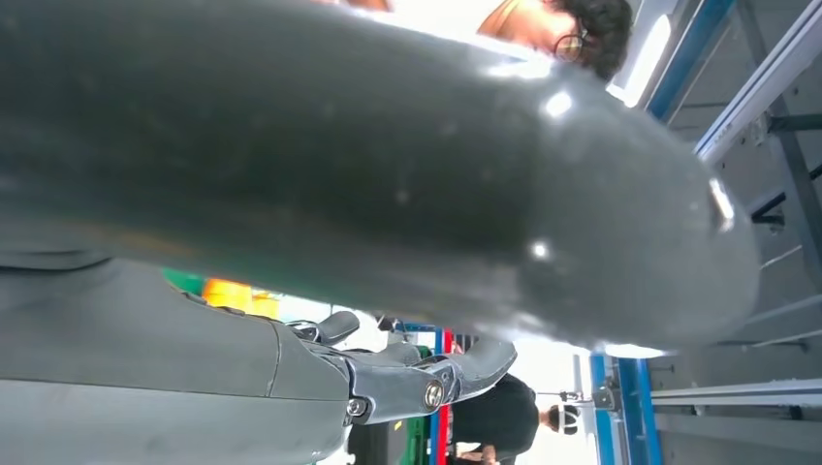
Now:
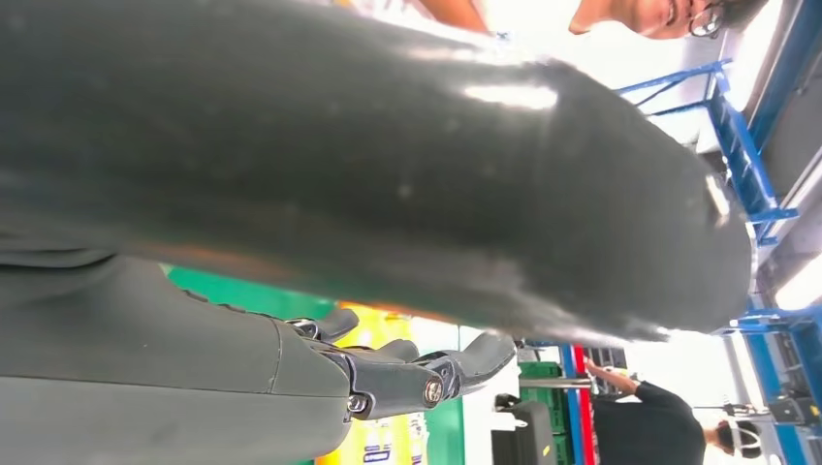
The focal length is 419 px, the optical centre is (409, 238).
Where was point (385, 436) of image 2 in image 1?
hidden
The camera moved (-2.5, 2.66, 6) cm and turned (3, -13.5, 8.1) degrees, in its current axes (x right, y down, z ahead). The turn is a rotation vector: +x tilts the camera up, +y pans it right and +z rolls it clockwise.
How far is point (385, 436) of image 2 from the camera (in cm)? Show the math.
Same point in image 1: hidden, so can't triangulate
Depth by eye ~ 38.7 cm
